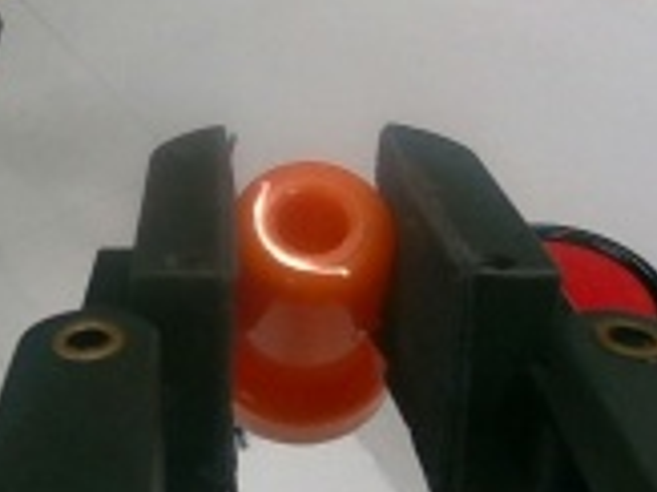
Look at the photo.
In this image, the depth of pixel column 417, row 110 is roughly 352mm.
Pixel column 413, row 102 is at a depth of 355mm.
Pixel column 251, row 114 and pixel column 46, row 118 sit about 91mm from each other.
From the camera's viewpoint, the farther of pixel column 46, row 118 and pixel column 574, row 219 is pixel column 46, row 118.
